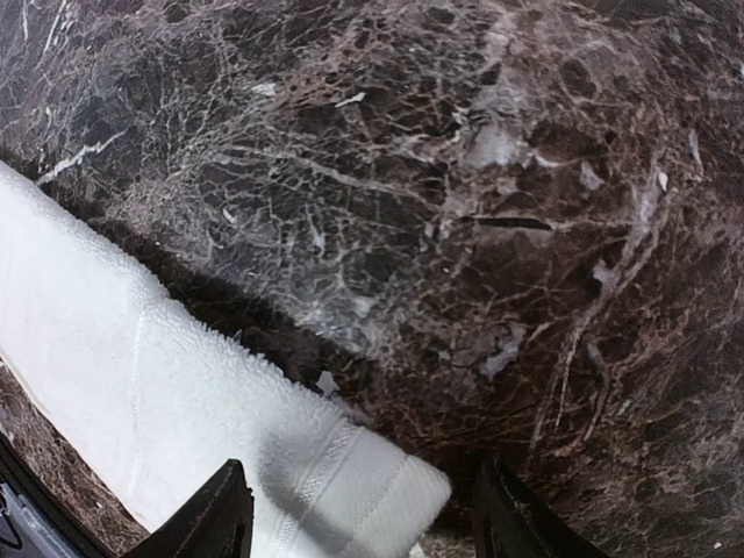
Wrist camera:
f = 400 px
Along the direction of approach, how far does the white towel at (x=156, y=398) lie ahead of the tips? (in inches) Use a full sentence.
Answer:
Only counting the approach direction, the white towel at (x=156, y=398) is forward of the fingertip plane by 1.4 in.
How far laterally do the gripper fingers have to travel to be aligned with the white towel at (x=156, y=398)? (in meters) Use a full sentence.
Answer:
Measured left/right from the fingertips, the white towel at (x=156, y=398) sits 0.076 m left.
